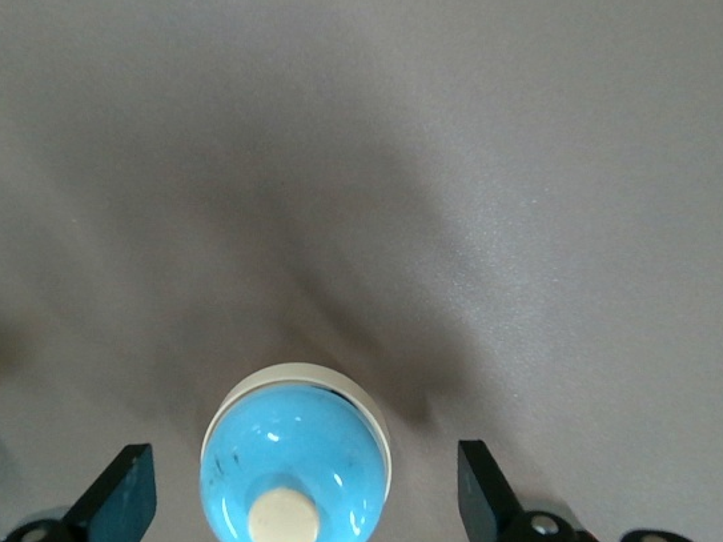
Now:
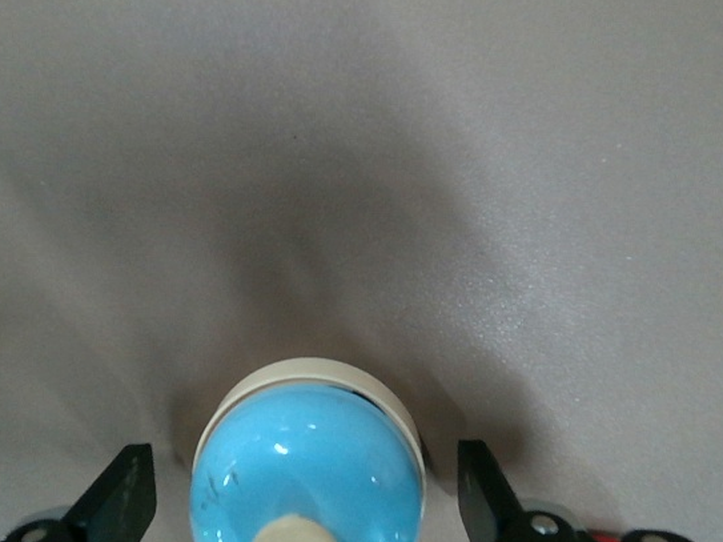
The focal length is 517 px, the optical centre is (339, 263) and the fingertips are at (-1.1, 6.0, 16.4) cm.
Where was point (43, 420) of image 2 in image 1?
[75, 416]
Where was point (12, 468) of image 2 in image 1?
[49, 456]
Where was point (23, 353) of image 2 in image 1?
[57, 360]
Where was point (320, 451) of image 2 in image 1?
[304, 439]
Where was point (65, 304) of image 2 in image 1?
[93, 319]
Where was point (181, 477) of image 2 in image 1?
[192, 461]
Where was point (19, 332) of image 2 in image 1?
[54, 342]
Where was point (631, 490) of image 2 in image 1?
[561, 469]
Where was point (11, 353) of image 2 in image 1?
[47, 360]
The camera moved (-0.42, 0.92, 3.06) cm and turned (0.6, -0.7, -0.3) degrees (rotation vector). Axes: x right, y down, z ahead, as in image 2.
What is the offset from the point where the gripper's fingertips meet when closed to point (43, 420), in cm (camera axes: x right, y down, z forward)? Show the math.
Match in image 1: (75, 416)
Lens distortion: small
Without the rotation = (75, 416) rotated by (-0.6, 0.7, 0.3) degrees = (81, 420)
Disparity in x = 81 − 43 = 38 px
Pixels from centre = 81 − 339 = -258 px
Depth = (focal length × move right − pixels from centre × move ahead) ÷ disparity = (517 × (-0.42) − (-258) × 3.06) ÷ 38 = (-217.14 − (-789.48)) ÷ 38 = 572.34 ÷ 38 = 15.1 cm
Right of the camera ≈ -8.8 cm
Down from the camera ≈ 4.6 cm
Offset = (right, down, depth) − fingertips = (-8.8, 4.6, 15.1) − (-1.1, 6.0, 16.4) = (-7.7, -1.4, -1.3) cm
Would the fingertips close on that exact spot? no
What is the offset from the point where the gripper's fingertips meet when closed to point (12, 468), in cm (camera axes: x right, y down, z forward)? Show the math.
Match in image 1: (49, 456)
Lens distortion: small
Without the rotation = (49, 456) rotated by (-0.6, 0.7, 0.3) degrees = (55, 459)
Disparity in x = 55 − 12 = 43 px
Pixels from centre = 55 − 339 = -284 px
Depth = (focal length × move right − pixels from centre × move ahead) ÷ disparity = (517 × (-0.42) − (-284) × 3.06) ÷ 43 = (-217.14 − (-869.04)) ÷ 43 = 651.9 ÷ 43 = 15.2 cm
Right of the camera ≈ -9.8 cm
Down from the camera ≈ 6.1 cm
Offset = (right, down, depth) − fingertips = (-9.8, 6.1, 15.2) − (-1.1, 6.0, 16.4) = (-8.7, 0.1, -1.2) cm
Would the fingertips close on that exact spot? no
